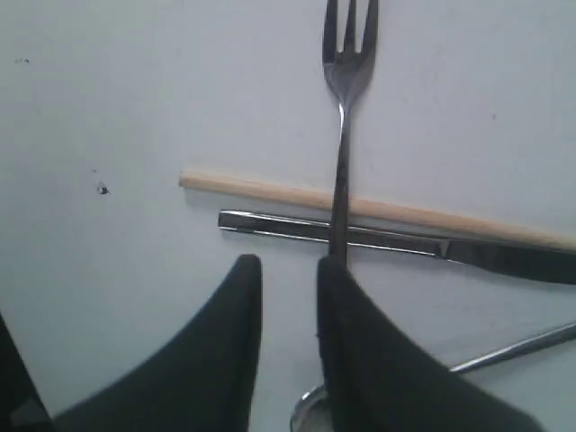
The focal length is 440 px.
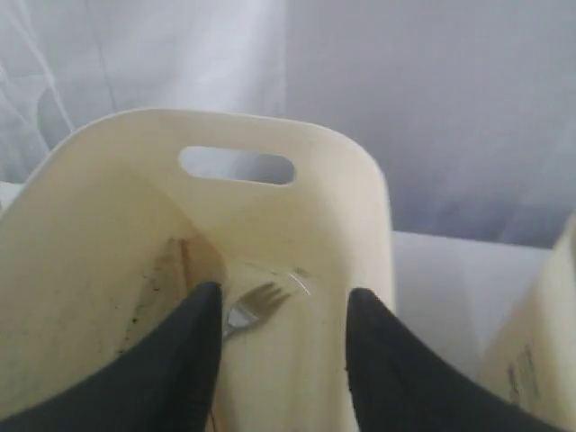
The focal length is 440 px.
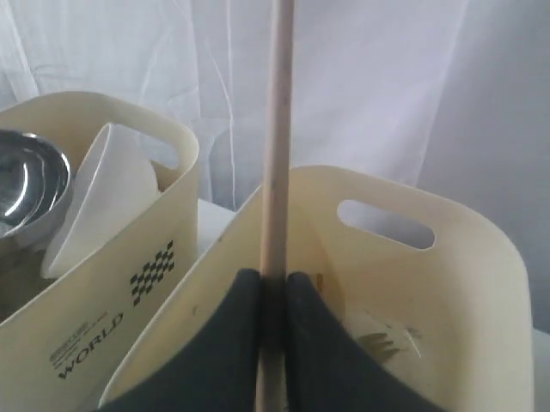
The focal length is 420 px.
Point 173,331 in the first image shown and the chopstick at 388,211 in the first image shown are 13.1 cm apart.
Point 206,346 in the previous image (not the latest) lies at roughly 11.1 cm from the camera.
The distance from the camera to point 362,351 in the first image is 7.8 cm.
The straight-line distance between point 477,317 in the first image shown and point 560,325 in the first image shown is 4.3 cm.
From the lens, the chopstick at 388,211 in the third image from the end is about 22.2 cm away.
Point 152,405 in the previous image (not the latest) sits 8.0 cm from the camera.
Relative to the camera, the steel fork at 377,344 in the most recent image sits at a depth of 38.2 cm.
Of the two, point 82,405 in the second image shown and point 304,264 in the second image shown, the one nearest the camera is point 82,405 in the second image shown.
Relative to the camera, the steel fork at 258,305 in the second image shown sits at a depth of 35.1 cm.
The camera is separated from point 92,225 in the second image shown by 27.4 cm.
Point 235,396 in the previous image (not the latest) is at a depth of 30.4 cm.
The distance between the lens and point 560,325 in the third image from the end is 23.3 cm.
